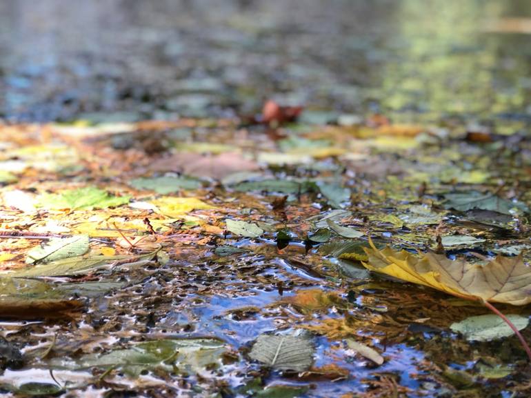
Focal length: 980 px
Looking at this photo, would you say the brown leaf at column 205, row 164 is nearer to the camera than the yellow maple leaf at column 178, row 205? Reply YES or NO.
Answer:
NO
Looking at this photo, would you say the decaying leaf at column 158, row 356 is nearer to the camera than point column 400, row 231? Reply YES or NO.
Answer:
YES
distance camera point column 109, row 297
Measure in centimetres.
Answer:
~62.8 centimetres
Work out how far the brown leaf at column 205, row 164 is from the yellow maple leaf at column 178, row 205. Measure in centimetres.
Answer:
~16.7 centimetres
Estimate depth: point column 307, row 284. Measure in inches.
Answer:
~25.7 inches
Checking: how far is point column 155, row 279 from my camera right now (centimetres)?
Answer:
~65.5 centimetres
